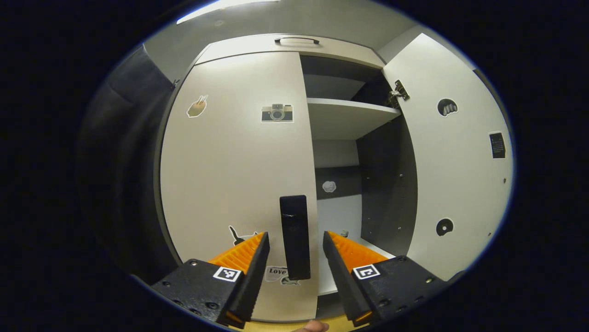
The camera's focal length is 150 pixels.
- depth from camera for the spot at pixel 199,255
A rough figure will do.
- 6 in
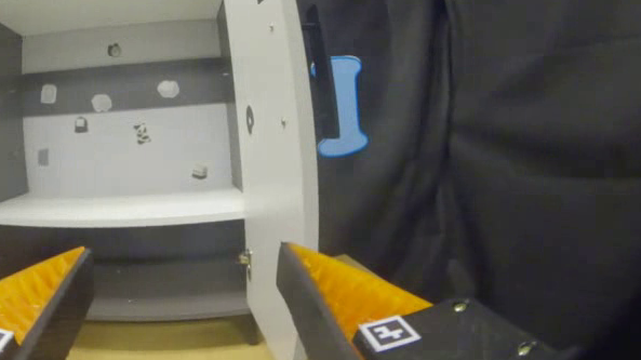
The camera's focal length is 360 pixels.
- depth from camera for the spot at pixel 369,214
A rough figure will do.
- 42 in
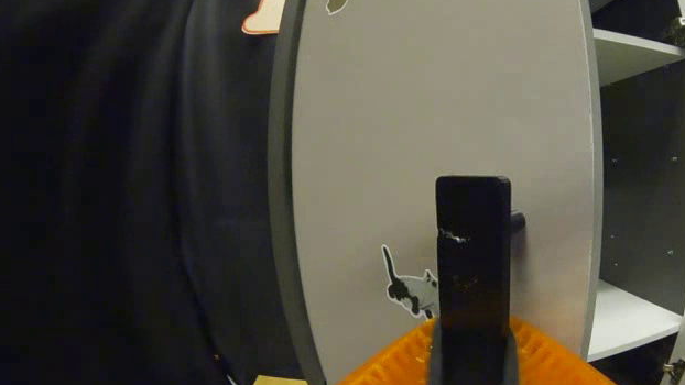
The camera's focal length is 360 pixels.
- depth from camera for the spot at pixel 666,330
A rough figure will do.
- 11 in
